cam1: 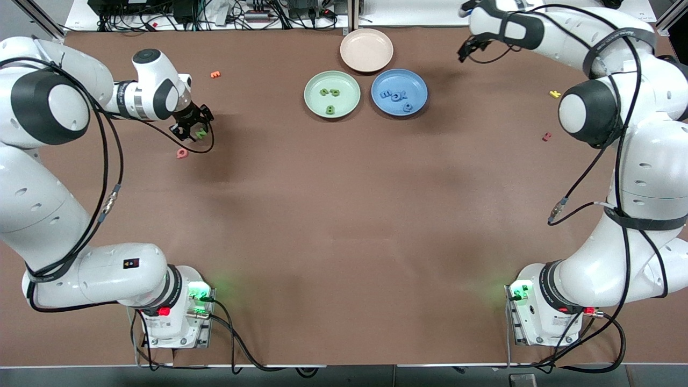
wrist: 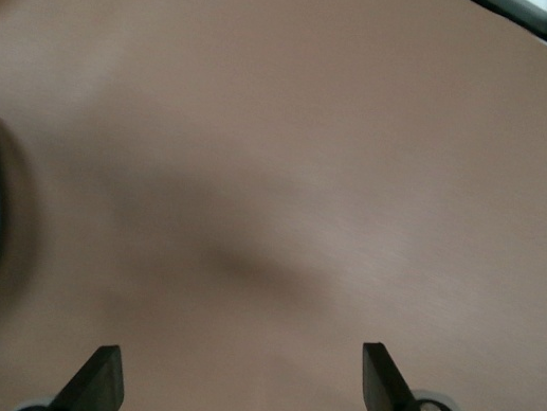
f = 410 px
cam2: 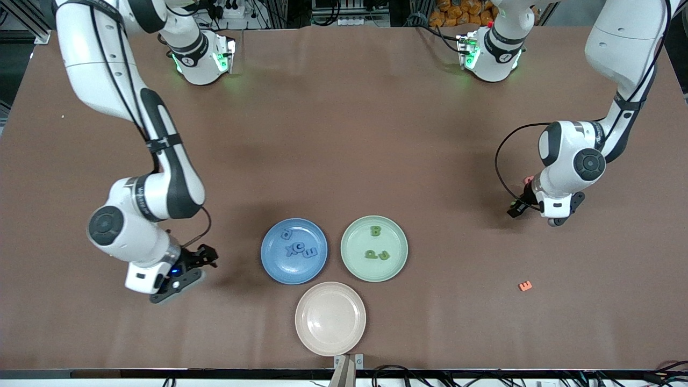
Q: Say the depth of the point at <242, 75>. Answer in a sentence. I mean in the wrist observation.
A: It's roughly 263 mm from the lens.
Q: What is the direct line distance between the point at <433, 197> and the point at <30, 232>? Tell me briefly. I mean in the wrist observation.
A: Roughly 259 mm.
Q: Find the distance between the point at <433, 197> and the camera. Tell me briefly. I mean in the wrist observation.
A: About 262 mm from the camera.
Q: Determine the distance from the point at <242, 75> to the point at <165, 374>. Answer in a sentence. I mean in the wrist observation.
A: It's about 197 mm.
